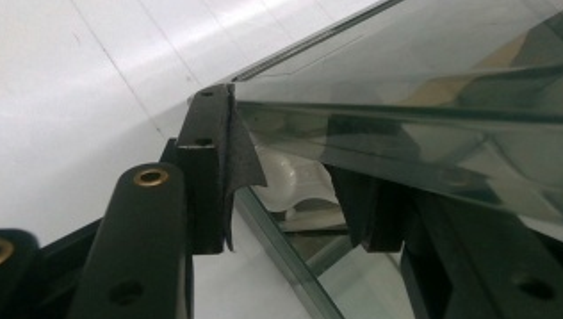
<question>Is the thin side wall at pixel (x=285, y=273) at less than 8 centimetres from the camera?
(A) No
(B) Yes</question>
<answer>A</answer>
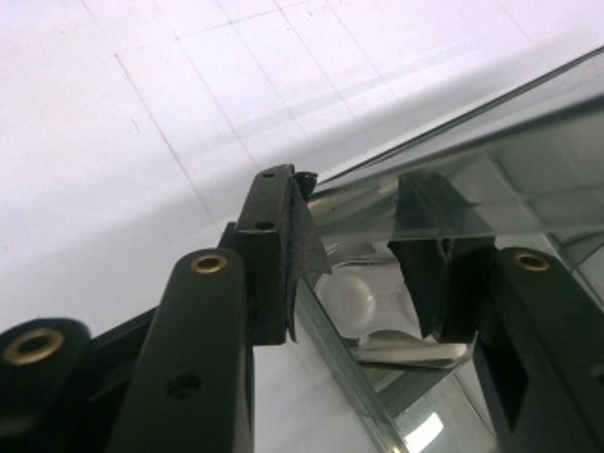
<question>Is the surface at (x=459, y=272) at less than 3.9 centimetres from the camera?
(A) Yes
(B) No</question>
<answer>B</answer>
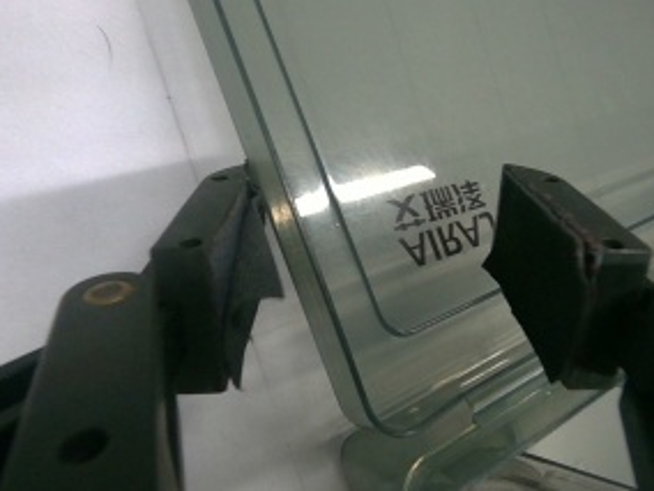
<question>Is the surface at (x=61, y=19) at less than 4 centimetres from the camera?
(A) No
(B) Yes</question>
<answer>A</answer>
